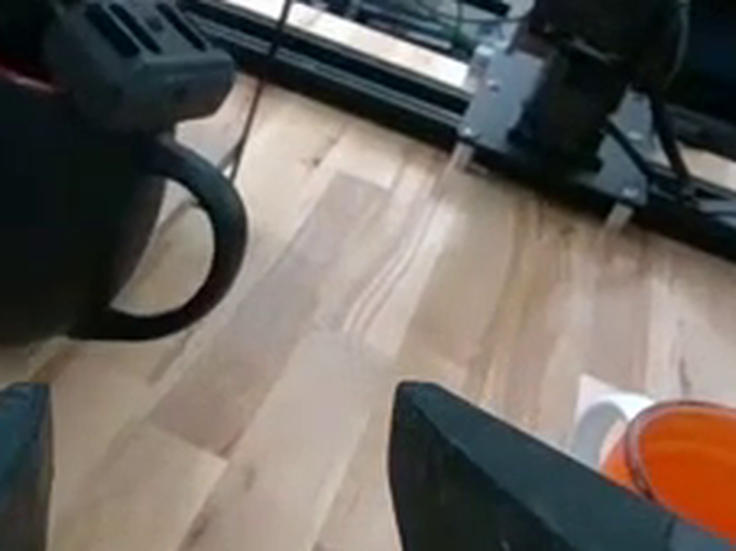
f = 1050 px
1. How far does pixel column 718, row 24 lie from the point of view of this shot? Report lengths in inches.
about 64.5 inches
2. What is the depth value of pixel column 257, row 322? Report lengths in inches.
about 20.1 inches
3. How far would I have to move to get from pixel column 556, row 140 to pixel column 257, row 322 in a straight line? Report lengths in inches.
about 11.8 inches
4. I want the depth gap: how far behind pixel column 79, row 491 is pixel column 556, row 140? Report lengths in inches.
about 13.6 inches
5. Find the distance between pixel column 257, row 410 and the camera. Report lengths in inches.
about 18.1 inches
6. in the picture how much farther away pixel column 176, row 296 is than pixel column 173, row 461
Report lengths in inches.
about 3.5 inches
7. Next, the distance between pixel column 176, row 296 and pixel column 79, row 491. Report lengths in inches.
about 5.5 inches
